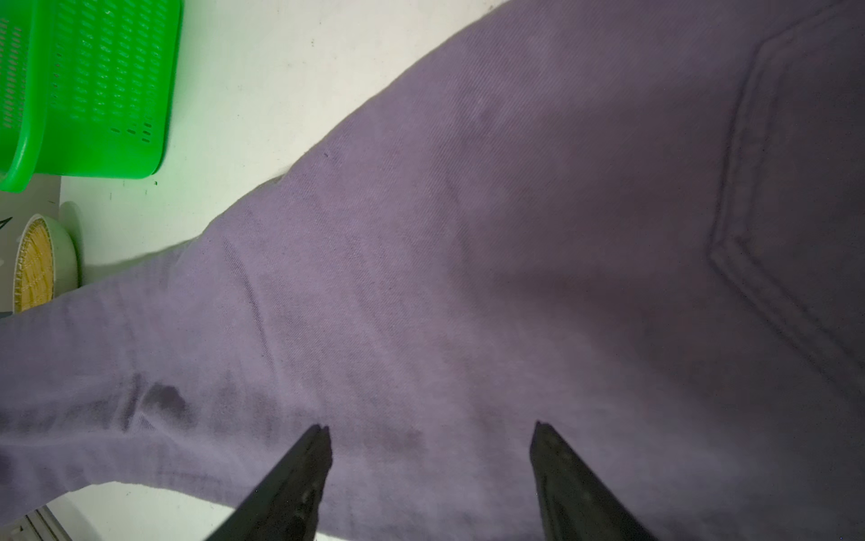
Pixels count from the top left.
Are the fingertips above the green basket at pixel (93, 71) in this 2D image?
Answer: No.
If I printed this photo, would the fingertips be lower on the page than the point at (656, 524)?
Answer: No.
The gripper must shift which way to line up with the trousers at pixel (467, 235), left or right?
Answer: Right.
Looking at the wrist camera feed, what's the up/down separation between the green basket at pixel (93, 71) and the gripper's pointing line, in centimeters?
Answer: 11.3 cm up.
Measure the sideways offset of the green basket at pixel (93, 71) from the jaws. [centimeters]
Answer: 29.2 cm left.
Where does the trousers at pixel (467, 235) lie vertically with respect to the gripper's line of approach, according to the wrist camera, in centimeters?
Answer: 3.0 cm up.
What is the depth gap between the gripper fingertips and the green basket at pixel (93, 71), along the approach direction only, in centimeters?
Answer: 23.8 cm.
